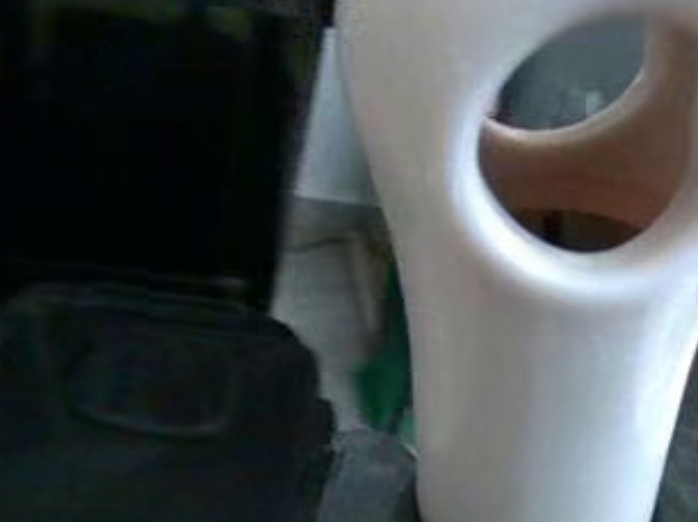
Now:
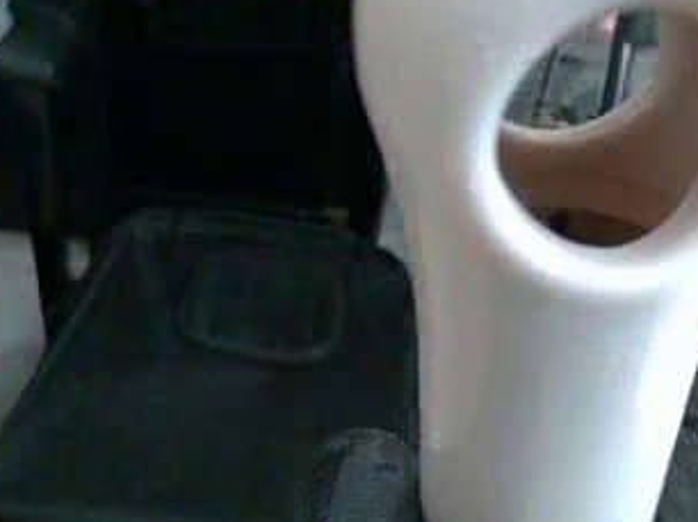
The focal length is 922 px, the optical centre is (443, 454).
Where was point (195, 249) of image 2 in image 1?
[87, 324]
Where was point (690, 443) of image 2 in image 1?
on the gripper
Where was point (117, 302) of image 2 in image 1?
[8, 380]
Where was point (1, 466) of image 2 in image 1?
out of view
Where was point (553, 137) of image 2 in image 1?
on the gripper
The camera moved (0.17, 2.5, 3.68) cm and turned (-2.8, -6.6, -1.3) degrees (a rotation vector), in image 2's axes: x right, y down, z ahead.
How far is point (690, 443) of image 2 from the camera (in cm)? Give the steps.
Same point in image 1: it moves with the camera, so can't triangulate
Depth ≈ 8.8 cm
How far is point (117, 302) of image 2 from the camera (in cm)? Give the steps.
Same point in image 1: (8, 380)
Lens distortion: small
Without the rotation = (8, 380) rotated by (2.8, 6.6, 1.3) degrees = (132, 331)
Disparity in y = 331 - 302 = 29 px
Pixels from centre = 331 - 454 = -123 px
Depth = (focal length × move down - pixels from centre × move ahead) / disparity = (922 × 2.5 - (-123) × 3.68) / 29 = (2305 - (-452.64)) / 29 = 2757.64 / 29 = 95.1 cm
